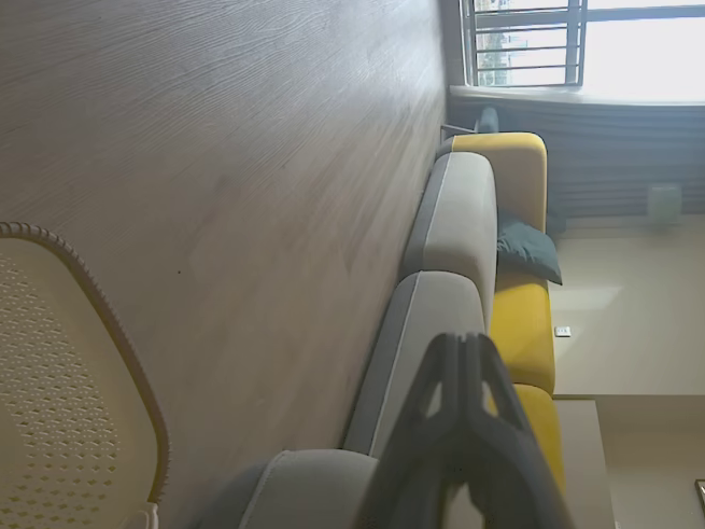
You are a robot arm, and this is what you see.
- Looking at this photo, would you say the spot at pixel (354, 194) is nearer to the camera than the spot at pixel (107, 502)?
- No
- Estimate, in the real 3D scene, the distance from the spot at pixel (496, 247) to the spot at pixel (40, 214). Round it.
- 2.1 metres
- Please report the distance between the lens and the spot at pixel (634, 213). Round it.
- 3.6 metres
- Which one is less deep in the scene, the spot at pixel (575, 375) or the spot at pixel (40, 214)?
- The spot at pixel (40, 214)
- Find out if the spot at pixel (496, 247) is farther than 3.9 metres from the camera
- No
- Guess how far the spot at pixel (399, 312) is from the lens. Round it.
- 1.8 metres
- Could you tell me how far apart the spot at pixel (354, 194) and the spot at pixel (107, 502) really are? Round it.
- 1.2 metres
